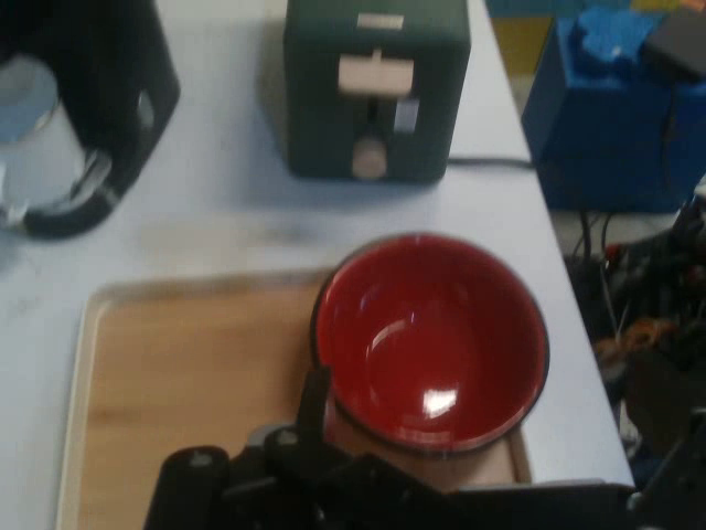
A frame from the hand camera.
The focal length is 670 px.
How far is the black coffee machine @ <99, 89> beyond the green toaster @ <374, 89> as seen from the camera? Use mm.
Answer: 67 mm
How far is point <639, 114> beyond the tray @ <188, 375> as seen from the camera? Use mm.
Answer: 573 mm
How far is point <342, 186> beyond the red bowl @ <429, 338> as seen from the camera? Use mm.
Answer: 89 mm
